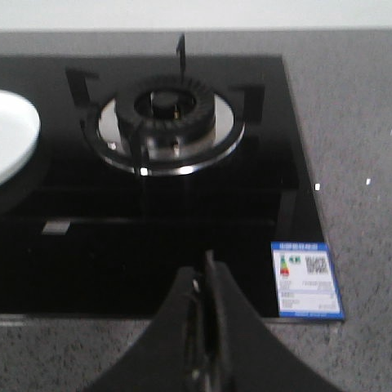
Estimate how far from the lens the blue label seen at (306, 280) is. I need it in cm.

31.6 cm

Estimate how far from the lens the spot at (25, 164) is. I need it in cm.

41.5 cm

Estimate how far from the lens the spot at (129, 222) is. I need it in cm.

36.2 cm

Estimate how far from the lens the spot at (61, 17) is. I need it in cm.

64.9 cm

